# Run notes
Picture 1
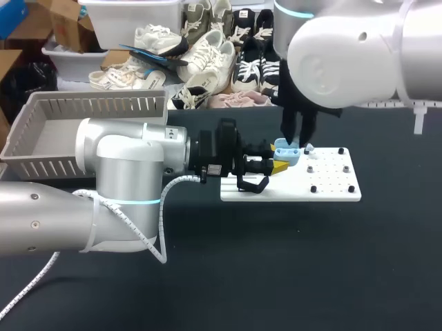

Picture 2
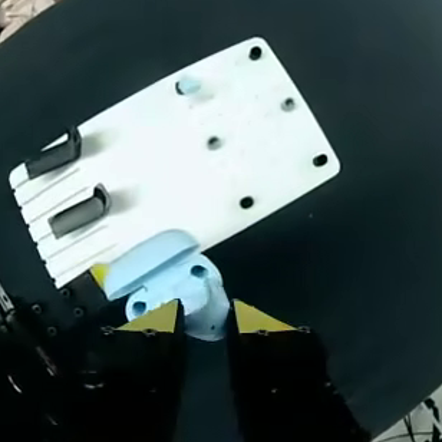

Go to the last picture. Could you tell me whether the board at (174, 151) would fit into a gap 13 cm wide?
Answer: no
